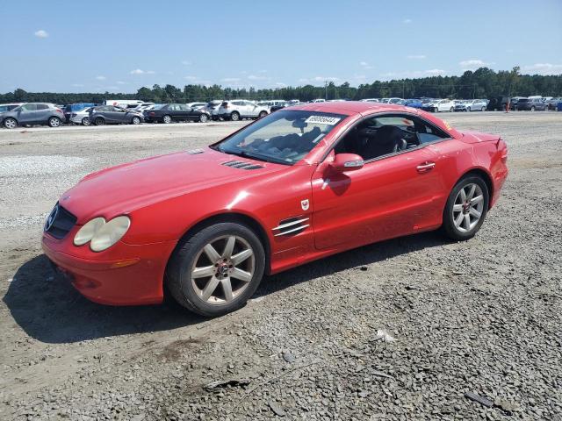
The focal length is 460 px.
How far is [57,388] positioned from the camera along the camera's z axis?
8.52 ft

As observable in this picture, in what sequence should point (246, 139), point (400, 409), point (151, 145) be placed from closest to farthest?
point (400, 409), point (246, 139), point (151, 145)

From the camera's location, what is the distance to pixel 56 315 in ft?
11.1

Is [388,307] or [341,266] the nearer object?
[388,307]

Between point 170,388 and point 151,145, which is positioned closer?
point 170,388

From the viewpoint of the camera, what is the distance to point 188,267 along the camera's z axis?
315 cm

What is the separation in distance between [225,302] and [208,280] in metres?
0.22

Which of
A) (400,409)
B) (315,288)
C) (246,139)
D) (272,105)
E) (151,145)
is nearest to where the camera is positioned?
(400,409)

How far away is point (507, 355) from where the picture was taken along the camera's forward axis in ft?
9.52

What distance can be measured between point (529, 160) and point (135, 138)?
13.5m

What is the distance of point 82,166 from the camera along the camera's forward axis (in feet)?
33.4

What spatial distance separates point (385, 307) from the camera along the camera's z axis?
355 cm

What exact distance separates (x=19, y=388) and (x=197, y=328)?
1119 mm

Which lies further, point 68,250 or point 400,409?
point 68,250

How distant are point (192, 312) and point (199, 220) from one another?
725 millimetres

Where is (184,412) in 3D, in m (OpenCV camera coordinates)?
(-0.50, 1.06, 2.40)

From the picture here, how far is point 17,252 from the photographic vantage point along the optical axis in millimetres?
4645

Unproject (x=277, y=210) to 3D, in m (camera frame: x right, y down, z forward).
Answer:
(-0.02, 0.00, 3.53)

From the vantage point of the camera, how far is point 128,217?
3.08 m

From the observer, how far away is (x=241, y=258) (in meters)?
3.41

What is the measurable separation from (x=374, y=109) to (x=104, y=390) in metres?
3.38

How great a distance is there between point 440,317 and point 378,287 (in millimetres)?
642

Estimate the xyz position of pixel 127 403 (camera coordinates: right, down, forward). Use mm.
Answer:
(-822, 1039, 2465)
